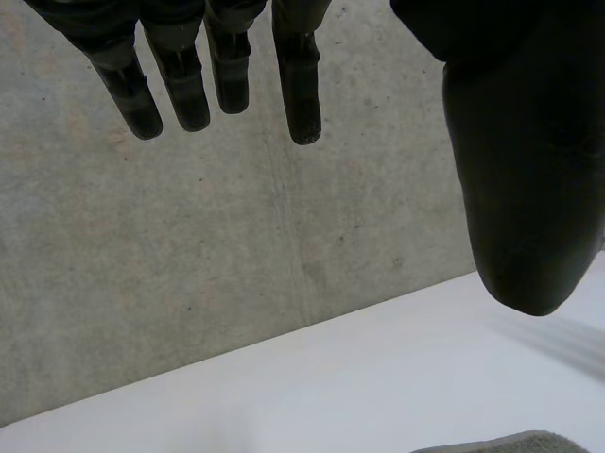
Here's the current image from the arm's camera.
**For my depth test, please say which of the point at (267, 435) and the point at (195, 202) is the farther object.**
Looking at the point at (267, 435) and the point at (195, 202), the one further back is the point at (195, 202).

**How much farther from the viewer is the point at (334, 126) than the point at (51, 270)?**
Taking the point at (51, 270) as the reference, the point at (334, 126) is farther away by 117 millimetres.

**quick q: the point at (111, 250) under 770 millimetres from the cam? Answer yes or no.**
Yes.

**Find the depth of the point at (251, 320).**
From where the picture was taken, the point at (251, 320) is about 694 millimetres away.

